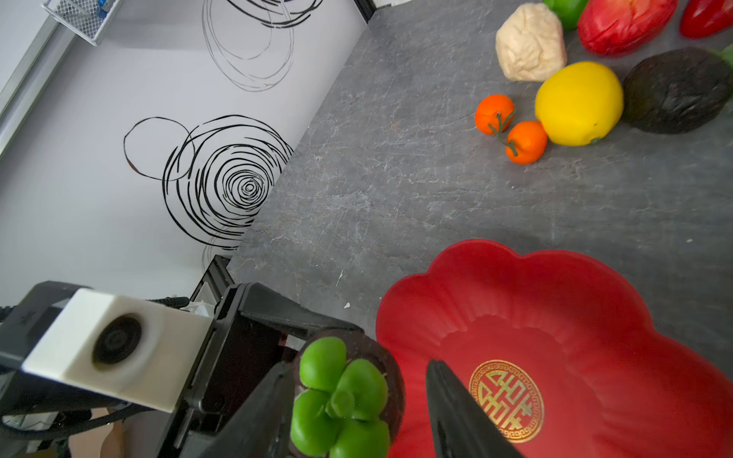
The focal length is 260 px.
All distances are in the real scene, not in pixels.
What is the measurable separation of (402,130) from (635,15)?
27.2 cm

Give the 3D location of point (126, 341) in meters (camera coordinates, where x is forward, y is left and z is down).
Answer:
(0.116, 0.105, 0.049)

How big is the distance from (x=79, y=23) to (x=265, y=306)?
0.51m

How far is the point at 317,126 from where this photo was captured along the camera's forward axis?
0.61m

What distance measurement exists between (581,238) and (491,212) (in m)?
0.08

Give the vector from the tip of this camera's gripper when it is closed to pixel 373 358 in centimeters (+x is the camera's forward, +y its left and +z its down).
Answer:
(2.7, -0.8, 0.8)

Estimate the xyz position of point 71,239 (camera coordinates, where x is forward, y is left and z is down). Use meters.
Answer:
(0.486, 0.542, 0.023)

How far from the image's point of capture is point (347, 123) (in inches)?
21.28

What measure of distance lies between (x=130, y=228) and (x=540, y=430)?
0.72m

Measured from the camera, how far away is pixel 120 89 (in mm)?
461

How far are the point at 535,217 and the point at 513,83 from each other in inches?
7.47

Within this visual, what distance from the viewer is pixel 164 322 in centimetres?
13.4

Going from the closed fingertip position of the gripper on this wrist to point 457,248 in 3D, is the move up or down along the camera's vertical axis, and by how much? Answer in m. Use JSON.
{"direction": "up", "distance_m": 0.030}

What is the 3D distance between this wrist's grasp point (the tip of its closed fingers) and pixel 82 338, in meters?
0.11

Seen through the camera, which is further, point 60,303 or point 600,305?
point 600,305

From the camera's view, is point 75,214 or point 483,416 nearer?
point 483,416

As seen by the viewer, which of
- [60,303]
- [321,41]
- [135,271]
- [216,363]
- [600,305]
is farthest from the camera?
[321,41]

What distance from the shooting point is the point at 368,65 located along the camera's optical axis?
0.57 metres

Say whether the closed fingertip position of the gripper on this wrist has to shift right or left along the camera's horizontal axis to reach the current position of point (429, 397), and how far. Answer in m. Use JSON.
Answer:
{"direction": "right", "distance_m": 0.027}

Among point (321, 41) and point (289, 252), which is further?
point (321, 41)

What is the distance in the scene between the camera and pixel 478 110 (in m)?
0.32

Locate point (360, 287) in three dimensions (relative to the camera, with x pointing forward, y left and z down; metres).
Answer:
(0.372, -0.004, 0.082)

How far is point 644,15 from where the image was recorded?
234 millimetres

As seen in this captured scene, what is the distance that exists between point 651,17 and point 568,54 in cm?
9.0

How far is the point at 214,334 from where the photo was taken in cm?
16.1

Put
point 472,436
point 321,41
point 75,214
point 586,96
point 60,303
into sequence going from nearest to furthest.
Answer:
point 472,436 < point 60,303 < point 586,96 < point 75,214 < point 321,41

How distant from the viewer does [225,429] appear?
64mm
